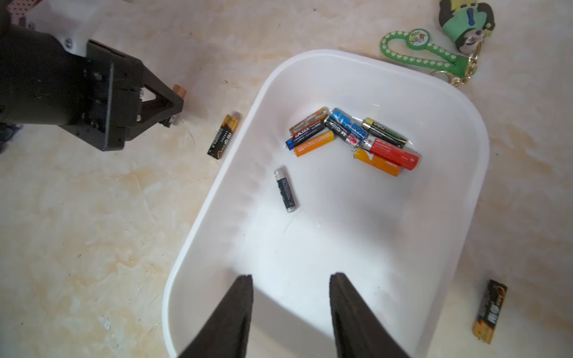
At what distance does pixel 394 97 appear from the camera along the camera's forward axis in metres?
0.168

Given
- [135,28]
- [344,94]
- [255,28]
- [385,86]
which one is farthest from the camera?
[135,28]

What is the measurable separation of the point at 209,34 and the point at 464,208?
1.123 ft

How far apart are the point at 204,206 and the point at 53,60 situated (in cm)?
12.7

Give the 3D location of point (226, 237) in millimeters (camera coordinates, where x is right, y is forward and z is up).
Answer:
(-61, 196, -56)

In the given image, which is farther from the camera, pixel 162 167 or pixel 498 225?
pixel 162 167

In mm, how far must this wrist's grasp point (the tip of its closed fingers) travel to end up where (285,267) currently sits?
107

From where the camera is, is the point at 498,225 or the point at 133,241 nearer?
the point at 498,225

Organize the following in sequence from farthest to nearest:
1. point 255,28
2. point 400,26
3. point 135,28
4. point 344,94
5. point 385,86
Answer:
1. point 135,28
2. point 255,28
3. point 400,26
4. point 344,94
5. point 385,86

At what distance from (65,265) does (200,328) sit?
0.722 feet

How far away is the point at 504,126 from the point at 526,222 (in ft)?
0.270

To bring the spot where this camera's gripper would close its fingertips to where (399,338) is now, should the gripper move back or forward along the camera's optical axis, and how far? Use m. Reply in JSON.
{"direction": "forward", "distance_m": 0.046}

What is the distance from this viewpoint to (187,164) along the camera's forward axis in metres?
0.244

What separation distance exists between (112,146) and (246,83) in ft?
0.508

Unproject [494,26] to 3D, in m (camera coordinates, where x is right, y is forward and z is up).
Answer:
(0.209, 0.202, 0.142)

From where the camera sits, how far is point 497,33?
209 mm

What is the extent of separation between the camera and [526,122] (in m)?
0.186

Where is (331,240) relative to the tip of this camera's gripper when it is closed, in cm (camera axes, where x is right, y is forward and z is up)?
(4.1, 9.9, -0.7)

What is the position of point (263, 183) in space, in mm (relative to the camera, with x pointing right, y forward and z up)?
(-27, 219, -7)

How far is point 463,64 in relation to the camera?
7.84 inches

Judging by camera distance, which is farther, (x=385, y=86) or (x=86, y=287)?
(x=86, y=287)

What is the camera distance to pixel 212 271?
0.623ft

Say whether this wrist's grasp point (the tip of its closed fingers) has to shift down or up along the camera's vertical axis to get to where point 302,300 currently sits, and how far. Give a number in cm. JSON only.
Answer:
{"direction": "down", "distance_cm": 5.8}

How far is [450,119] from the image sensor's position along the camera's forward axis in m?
0.148

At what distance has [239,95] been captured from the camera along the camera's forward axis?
251mm

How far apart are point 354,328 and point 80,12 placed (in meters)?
0.234

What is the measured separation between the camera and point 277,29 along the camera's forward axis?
263 millimetres
